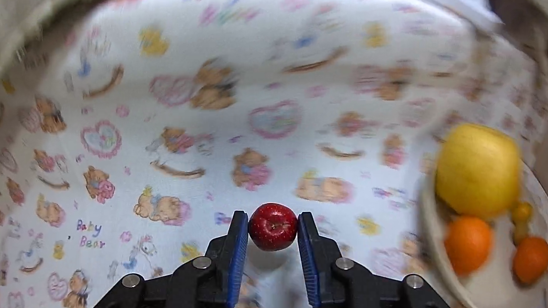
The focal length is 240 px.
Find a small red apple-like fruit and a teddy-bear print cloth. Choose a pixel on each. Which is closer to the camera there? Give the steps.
Small red apple-like fruit: pixel (273, 226), depth ≈ 11.7 cm
Teddy-bear print cloth: pixel (179, 100), depth ≈ 15.2 cm
Depths: 11.7 < 15.2
Closer to the camera: small red apple-like fruit
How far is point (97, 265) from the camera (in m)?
0.138
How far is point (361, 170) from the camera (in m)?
0.207
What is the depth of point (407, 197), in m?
0.189
